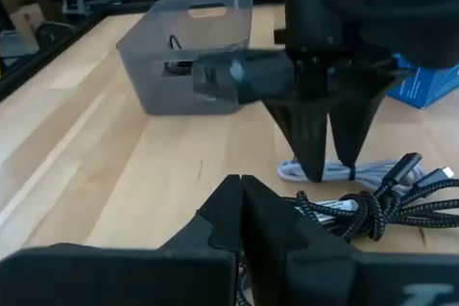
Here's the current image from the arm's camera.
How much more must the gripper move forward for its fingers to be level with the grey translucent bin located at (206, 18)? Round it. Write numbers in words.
Thirty-nine centimetres
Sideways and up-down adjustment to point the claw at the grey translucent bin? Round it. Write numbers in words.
Left by two centimetres; up by six centimetres
